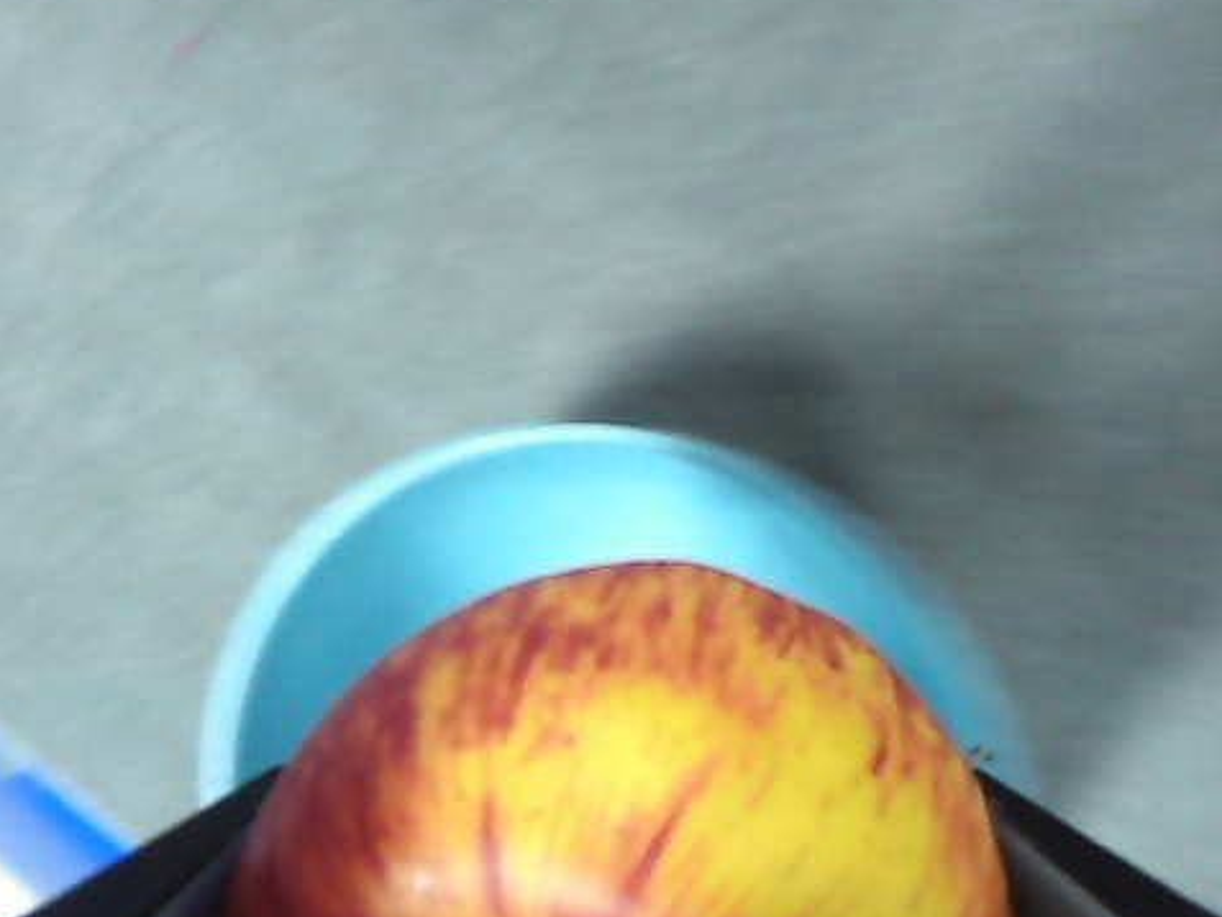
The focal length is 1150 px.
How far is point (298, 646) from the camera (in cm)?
18.1
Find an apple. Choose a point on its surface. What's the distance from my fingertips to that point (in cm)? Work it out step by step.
Where the fingertips would meet: at (628, 795), depth ≈ 13.4 cm
Apple: at (628, 833), depth ≈ 8.2 cm
Forward = object depth - fingertip depth = 8.2 - 13.4 = -5.2 cm
Right of the fingertips ≈ 0.0 cm
Down from the fingertips ≈ -0.7 cm
Total distance = sqrt(forward^2 + right^2 + down^2) = sqrt((-5.2)^2 + 0.0^2 + (-0.7)^2) = 5.2 cm
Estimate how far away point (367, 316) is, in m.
0.22
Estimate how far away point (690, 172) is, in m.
0.20
